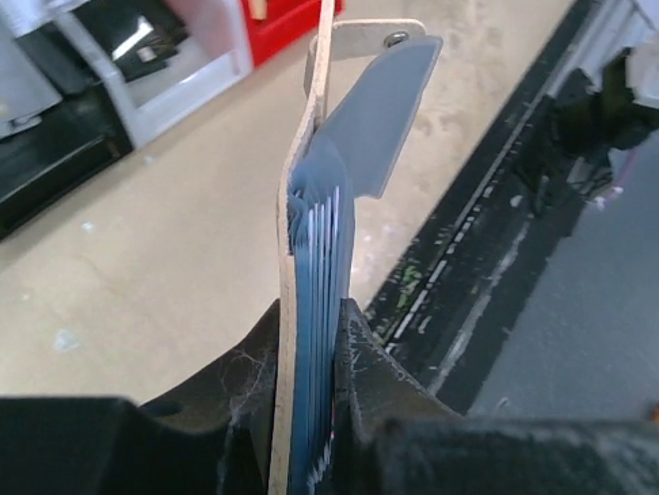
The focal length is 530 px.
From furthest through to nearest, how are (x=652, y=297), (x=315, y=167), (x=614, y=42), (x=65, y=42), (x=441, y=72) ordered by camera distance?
1. (x=614, y=42)
2. (x=652, y=297)
3. (x=441, y=72)
4. (x=65, y=42)
5. (x=315, y=167)

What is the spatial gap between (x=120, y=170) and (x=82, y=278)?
0.290 feet

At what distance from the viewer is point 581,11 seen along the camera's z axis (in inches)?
27.80

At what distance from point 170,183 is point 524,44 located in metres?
0.476

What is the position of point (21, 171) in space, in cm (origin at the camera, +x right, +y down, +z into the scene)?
(-22.3, -5.5, 38.4)

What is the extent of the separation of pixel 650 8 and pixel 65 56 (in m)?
0.799

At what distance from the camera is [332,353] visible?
0.362ft

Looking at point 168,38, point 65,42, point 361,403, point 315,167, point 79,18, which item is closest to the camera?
point 361,403

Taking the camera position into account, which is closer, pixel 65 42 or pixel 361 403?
pixel 361 403

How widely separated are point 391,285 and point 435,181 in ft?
0.413

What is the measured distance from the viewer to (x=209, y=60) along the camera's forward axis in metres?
0.453

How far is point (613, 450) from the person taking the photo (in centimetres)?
3.2

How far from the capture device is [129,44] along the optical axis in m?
0.421

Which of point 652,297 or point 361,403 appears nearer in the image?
point 361,403

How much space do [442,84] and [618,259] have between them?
0.322 metres

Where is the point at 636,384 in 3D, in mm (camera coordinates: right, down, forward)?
(378, 169, 640)

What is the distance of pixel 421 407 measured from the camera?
8.1cm

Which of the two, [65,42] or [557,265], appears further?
[557,265]

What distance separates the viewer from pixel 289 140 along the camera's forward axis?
19.10 inches

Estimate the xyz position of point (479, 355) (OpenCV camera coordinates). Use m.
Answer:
(0.154, 0.111, 0.543)

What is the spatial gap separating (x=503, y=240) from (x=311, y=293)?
0.510 meters

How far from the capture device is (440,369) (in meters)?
0.521

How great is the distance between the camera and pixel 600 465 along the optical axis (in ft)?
0.103
